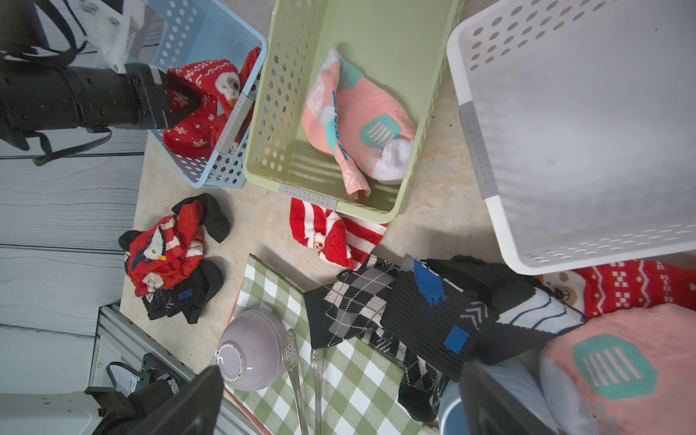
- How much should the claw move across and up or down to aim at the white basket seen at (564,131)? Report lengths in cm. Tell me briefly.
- I'd say 21.8cm right and 6.3cm up.
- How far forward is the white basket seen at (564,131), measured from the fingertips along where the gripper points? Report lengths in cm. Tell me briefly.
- Looks like 19.8cm.
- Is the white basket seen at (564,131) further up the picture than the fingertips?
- Yes.
